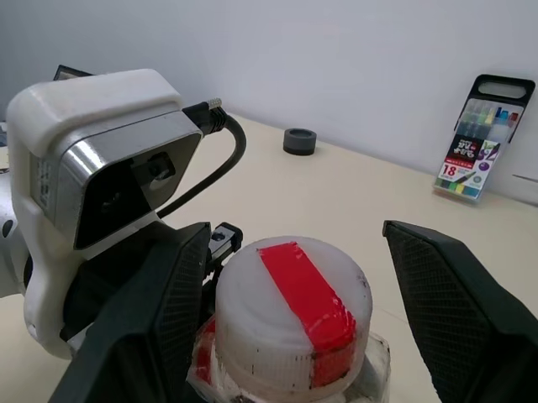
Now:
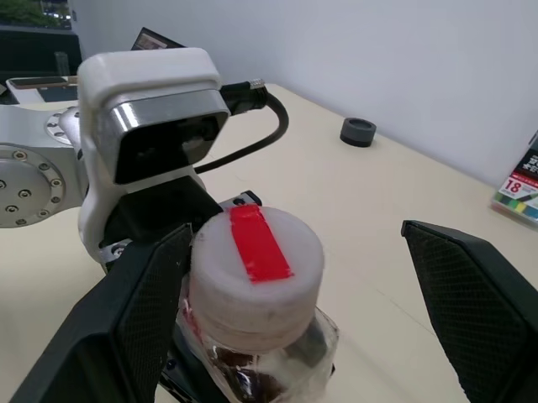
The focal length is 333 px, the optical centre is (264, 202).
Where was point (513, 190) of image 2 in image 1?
[450, 173]
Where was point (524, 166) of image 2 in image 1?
[455, 151]
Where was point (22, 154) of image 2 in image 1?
out of view
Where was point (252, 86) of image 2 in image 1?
[210, 107]
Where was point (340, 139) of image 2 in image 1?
[284, 151]
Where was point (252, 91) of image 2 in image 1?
[210, 112]
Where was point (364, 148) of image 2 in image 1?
[308, 156]
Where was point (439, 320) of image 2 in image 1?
on the gripper
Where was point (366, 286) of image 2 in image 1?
hidden
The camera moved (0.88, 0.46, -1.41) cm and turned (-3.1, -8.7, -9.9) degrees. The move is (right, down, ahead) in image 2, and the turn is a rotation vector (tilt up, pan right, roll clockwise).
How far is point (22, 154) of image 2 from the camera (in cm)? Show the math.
Same point in image 1: out of view, so can't triangulate
Depth by eye ~ 17.1 cm
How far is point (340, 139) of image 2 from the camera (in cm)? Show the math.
Same point in image 1: (284, 151)
Lens distortion: small
With the camera's turn undone = (284, 151) rotated by (3.1, 8.7, 9.9) degrees = (346, 140)
Disparity in x = 346 - 340 = 6 px, too small to triangulate
Depth by eye ~ 66.8 cm
